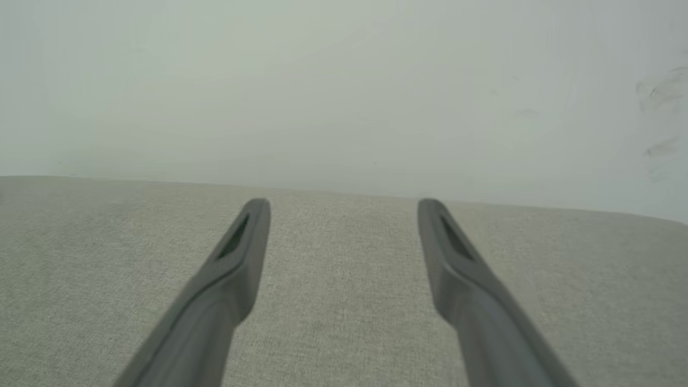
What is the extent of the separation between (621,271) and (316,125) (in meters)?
0.468

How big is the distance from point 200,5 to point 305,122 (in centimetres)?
24.7

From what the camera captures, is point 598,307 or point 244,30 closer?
point 598,307

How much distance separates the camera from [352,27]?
1.839 ft

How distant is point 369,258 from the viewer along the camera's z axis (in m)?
0.345

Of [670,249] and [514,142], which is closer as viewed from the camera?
[670,249]

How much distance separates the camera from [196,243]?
14.40 inches

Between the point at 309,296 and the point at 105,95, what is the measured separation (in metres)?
0.626

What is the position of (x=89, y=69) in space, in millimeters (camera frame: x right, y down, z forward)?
(-468, -228, 661)

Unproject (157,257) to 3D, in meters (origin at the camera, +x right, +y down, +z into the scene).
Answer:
(-0.176, 0.060, 0.345)

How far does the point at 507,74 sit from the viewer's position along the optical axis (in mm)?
557

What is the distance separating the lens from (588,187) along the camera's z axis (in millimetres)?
613

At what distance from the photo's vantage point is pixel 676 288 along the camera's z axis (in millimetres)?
316

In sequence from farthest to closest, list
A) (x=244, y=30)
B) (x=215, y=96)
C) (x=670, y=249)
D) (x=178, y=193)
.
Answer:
(x=215, y=96), (x=244, y=30), (x=178, y=193), (x=670, y=249)

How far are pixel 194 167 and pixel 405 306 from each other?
563 mm

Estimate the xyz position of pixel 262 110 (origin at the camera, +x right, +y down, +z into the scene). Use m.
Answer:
(-0.142, -0.145, 0.642)

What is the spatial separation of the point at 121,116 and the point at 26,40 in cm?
21.8

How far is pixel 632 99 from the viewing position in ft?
1.786

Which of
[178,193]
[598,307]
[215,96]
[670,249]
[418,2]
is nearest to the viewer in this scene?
[598,307]

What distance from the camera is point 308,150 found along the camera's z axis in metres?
0.664

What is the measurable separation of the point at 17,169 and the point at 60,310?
0.742m

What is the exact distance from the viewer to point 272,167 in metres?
0.690

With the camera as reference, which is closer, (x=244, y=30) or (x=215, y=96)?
(x=244, y=30)
